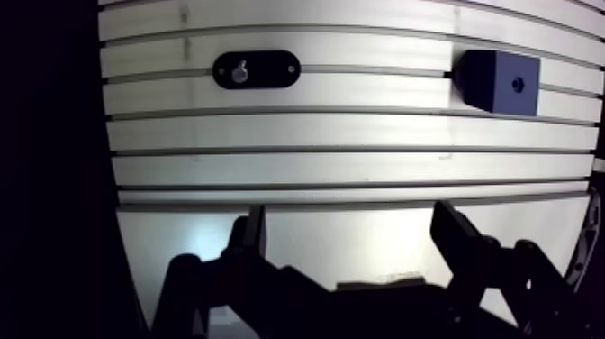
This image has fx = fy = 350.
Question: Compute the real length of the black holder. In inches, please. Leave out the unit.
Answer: 4.1

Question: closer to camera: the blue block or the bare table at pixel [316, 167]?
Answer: blue block

